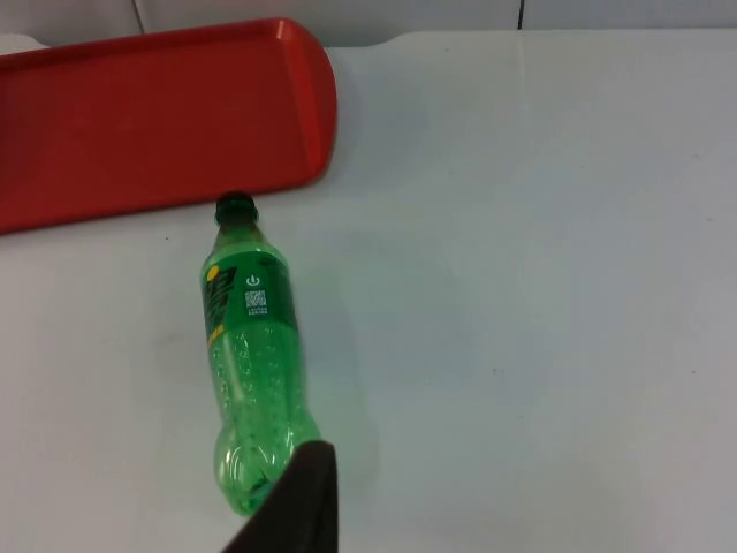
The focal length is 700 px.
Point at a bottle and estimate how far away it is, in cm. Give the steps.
Pixel: (247, 293)
Edges: (210, 355), (299, 349)
Apparent size = sqrt((299 - 210)^2 + (355 - 349)^2) = 89 px
Real size: about 5.4 cm
Depth = focal length * real size / apparent size = 700 * 5.4 / 89 = 42.5 cm
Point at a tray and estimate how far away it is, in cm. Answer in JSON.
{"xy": [162, 120], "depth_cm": 64.6}
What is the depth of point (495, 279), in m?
0.51
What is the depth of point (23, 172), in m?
0.61
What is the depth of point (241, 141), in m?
0.62
